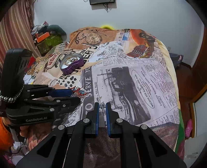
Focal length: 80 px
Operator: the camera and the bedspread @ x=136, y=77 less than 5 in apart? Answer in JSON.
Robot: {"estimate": false}
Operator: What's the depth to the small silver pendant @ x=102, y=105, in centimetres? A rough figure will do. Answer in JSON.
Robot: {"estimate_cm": 15}
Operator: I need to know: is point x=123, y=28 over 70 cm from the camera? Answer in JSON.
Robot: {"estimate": true}
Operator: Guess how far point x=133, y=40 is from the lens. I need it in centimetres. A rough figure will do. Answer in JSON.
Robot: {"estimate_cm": 49}
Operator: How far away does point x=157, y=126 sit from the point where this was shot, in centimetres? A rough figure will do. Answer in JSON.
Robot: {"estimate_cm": 12}
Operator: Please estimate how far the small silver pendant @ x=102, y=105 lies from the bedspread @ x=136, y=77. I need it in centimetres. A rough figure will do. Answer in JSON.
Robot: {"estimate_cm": 14}
